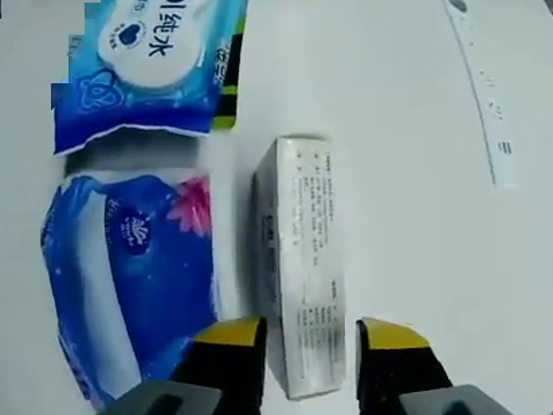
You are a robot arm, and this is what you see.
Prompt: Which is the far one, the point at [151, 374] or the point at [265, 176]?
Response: the point at [265, 176]

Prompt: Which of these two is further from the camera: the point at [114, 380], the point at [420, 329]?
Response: the point at [420, 329]

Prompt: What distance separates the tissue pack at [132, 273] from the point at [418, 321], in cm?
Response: 20 cm

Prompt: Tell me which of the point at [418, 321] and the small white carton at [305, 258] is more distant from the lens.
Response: the point at [418, 321]

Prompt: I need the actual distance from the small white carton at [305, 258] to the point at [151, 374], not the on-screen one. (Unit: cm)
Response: 9 cm

